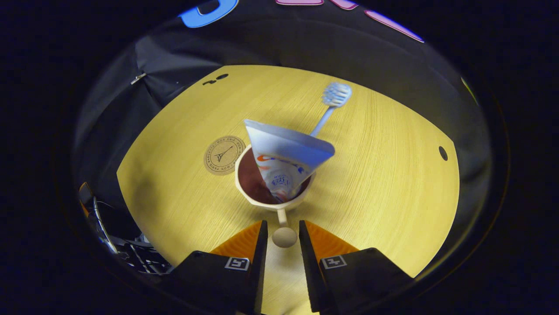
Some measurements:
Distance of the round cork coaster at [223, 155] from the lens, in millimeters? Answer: 255 millimeters
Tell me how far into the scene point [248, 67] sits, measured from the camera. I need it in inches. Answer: 16.6 inches
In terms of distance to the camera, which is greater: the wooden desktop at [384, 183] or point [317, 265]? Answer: the wooden desktop at [384, 183]
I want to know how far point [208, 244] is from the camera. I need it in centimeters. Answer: 17.8 centimeters
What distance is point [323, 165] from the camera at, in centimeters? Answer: 22.5 centimeters
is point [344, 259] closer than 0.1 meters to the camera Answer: yes
